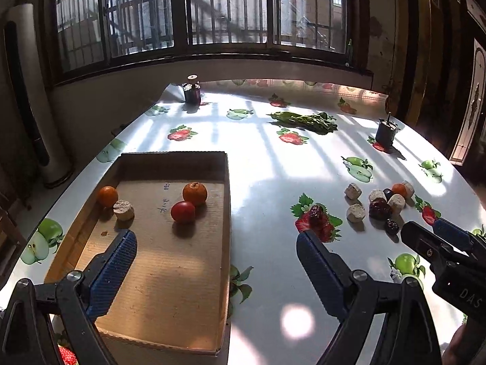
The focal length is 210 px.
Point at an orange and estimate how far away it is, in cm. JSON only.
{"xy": [194, 192], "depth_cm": 28.5}
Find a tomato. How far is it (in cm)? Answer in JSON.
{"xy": [183, 212], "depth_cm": 25.9}
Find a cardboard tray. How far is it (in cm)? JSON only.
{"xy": [169, 303], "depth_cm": 18.2}
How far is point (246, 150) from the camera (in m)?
0.420
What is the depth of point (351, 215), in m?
0.249
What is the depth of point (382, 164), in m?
0.363
